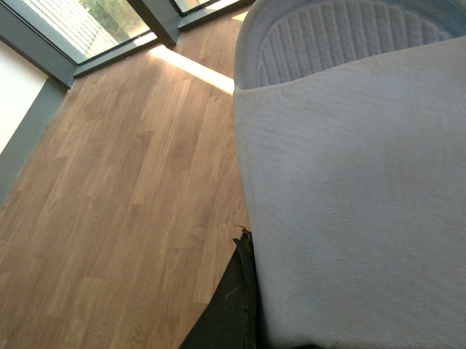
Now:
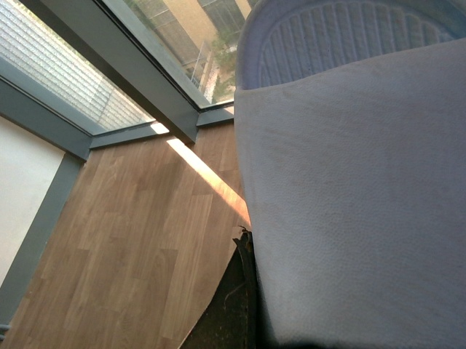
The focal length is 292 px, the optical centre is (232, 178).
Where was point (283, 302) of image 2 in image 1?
on the gripper
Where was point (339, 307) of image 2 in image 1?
moved
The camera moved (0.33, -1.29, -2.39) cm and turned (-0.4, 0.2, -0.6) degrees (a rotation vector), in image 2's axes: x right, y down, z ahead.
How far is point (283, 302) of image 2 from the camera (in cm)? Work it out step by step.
Match in image 1: it moves with the camera, so can't triangulate
Depth ≈ 6.5 cm
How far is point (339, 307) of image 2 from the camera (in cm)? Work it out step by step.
Match in image 1: it moved, so can't triangulate
Depth ≈ 6.3 cm
